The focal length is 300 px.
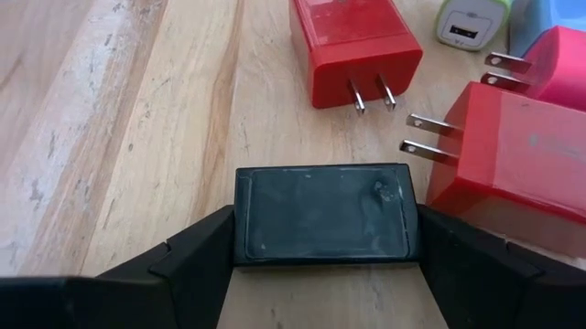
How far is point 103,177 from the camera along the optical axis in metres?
0.121

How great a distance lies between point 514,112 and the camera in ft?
0.325

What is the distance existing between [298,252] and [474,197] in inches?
2.30

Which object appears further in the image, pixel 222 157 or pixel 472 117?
pixel 222 157

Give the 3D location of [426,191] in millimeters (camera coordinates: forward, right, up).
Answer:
(115, 51, -10)

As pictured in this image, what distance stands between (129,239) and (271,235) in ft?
0.191

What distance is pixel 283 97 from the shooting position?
13.9 cm

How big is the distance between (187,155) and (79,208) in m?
0.046

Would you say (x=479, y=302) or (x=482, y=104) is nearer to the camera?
(x=479, y=302)

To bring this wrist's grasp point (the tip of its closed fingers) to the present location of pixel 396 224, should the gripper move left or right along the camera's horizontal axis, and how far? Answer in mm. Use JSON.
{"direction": "right", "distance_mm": 21}

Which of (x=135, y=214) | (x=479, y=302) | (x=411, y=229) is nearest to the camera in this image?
(x=479, y=302)

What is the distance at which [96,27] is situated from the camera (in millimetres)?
165

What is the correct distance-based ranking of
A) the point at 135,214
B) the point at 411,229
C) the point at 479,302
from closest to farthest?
the point at 479,302 < the point at 411,229 < the point at 135,214

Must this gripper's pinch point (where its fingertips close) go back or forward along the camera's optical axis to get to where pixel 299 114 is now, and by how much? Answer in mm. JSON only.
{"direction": "forward", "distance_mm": 24}

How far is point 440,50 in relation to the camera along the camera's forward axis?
150 mm

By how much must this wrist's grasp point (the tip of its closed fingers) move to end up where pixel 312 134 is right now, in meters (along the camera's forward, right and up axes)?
(0.019, -0.003, 0.032)

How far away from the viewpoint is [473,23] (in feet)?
0.449

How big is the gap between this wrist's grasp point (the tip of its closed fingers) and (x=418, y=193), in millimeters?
39

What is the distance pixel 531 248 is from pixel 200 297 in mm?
111

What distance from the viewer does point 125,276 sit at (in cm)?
5.7

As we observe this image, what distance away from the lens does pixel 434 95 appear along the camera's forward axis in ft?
0.449

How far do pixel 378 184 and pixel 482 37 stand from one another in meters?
0.102

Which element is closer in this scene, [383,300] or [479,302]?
[479,302]

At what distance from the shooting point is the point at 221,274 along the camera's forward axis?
3.37 inches

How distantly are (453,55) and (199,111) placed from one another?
129 millimetres

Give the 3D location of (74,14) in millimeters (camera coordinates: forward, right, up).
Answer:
(171, -128, 88)

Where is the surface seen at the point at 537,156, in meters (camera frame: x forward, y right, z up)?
(0.091, 0.076, 0.003)
